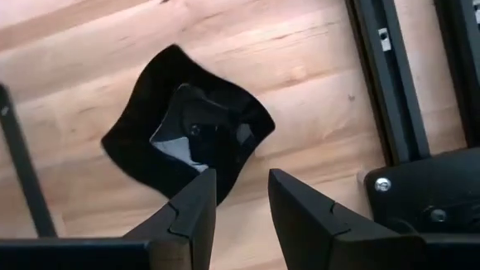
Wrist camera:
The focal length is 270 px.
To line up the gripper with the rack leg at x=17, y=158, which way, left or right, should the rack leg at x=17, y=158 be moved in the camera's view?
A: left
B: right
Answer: B
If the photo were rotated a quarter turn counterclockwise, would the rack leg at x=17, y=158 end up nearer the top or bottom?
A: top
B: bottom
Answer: B
